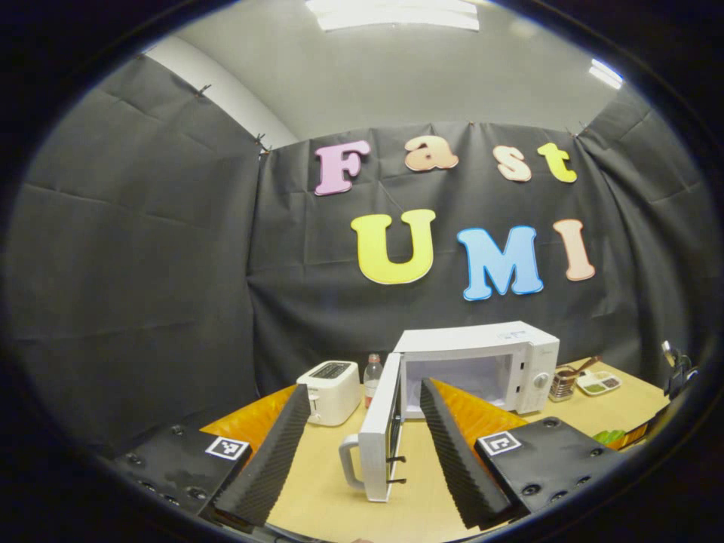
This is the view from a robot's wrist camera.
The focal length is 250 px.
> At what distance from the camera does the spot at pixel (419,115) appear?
~200.7 cm.
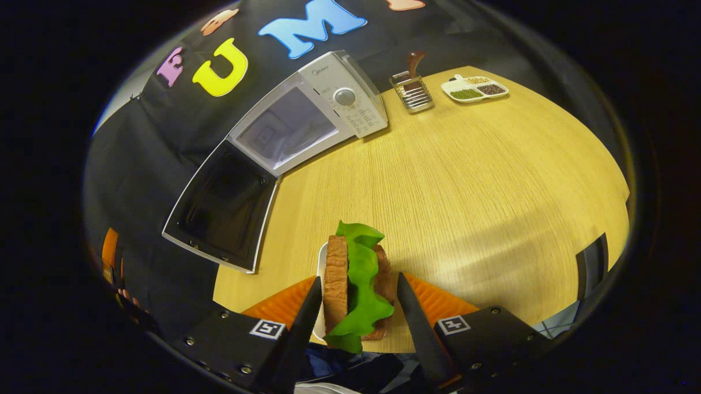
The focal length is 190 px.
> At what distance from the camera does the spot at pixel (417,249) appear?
~21.2 cm.
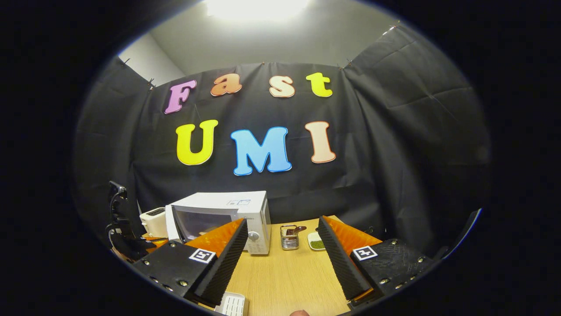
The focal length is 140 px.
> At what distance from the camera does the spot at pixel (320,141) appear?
~86.9 cm.
